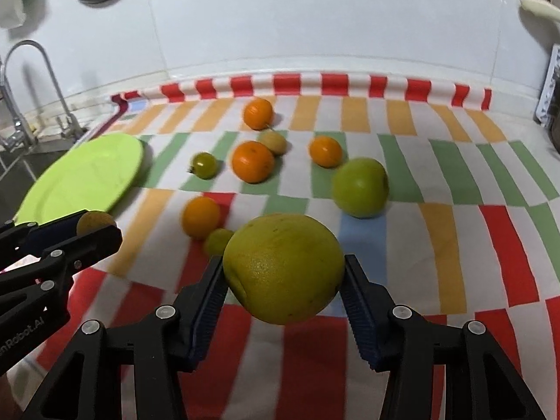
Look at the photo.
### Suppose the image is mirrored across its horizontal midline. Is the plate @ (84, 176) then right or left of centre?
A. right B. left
B

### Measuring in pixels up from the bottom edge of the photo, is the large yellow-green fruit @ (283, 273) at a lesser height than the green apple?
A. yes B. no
A

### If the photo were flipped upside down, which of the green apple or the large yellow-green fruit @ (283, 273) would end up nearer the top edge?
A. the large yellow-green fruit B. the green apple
A

